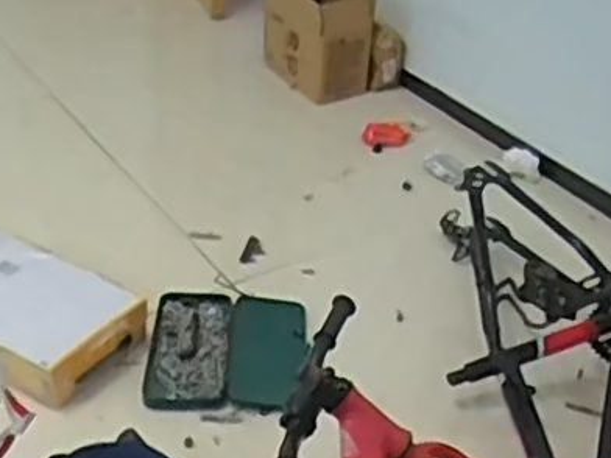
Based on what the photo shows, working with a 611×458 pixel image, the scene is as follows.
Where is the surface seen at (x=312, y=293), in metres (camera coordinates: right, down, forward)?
(0.012, 0.110, 1.561)

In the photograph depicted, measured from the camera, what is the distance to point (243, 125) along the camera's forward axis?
6.477 feet

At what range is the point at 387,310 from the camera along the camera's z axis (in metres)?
1.645

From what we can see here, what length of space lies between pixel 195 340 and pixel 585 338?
2.028 feet

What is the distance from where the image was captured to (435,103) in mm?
2151

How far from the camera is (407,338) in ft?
5.016

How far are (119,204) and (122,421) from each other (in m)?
0.614

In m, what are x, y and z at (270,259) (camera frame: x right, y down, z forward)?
(-0.064, 0.056, 1.706)

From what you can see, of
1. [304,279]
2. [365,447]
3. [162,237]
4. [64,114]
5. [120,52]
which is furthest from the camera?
[120,52]

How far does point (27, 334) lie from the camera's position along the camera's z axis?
1.472 m

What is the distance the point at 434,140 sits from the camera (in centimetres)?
200.6

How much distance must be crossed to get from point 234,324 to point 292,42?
888mm

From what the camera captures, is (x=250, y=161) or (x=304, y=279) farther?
(x=250, y=161)

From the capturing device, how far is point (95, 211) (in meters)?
1.852

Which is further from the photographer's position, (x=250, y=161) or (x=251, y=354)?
(x=250, y=161)

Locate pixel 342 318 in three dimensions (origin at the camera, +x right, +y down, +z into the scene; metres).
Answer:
(0.050, 0.123, 1.257)

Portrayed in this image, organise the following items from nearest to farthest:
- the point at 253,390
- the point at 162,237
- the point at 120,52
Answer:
1. the point at 253,390
2. the point at 162,237
3. the point at 120,52

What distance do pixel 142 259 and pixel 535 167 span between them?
850mm

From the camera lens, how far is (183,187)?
1.838m

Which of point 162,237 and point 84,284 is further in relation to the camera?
point 162,237

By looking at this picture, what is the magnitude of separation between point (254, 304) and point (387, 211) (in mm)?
418

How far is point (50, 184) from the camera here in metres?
1.900

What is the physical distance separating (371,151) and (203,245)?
477 mm
